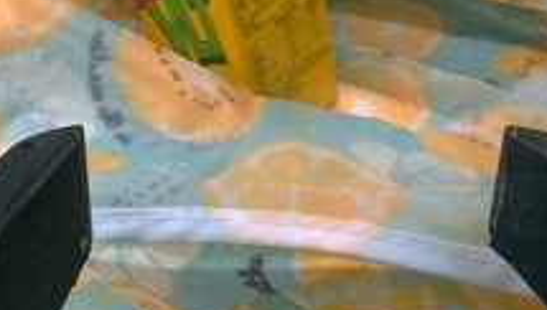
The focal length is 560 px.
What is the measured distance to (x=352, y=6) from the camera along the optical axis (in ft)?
0.844

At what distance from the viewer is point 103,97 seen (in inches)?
5.74

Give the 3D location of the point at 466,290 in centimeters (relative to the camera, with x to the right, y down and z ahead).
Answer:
(4.1, 2.9, 12.3)

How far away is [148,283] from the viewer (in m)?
0.118

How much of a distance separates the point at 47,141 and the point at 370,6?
0.195 metres

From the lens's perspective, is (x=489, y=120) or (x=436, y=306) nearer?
(x=436, y=306)

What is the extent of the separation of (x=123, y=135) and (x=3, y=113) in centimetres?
3.3

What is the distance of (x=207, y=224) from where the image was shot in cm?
11.5

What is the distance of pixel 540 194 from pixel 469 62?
16.4 cm

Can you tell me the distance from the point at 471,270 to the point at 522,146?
0.022 metres

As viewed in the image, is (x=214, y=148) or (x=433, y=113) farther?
(x=433, y=113)

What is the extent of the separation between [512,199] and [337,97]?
0.148 metres

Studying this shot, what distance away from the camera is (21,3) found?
14.7cm

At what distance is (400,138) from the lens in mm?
133

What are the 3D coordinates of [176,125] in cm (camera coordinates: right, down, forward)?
(-2.6, -0.8, 14.4)

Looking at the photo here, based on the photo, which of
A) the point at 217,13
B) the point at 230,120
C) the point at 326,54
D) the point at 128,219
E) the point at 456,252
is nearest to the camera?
the point at 456,252

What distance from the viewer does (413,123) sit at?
22.0cm

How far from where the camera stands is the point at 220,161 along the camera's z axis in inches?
5.15

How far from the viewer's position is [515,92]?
0.728 ft

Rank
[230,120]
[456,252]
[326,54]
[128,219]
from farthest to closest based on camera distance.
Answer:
[326,54] → [230,120] → [128,219] → [456,252]

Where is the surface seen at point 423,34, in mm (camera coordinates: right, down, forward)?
(67, -54, 248)
